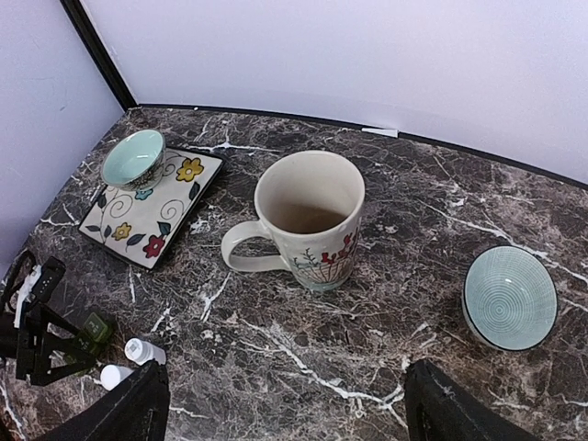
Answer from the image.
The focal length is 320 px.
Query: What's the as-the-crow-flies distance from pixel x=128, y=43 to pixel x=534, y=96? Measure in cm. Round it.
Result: About 76 centimeters
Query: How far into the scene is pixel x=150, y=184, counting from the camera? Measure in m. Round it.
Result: About 0.46 meters
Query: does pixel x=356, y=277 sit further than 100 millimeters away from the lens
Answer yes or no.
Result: Yes
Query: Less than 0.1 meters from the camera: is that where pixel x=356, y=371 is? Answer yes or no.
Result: No
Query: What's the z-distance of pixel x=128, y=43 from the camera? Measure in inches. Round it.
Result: About 22 inches
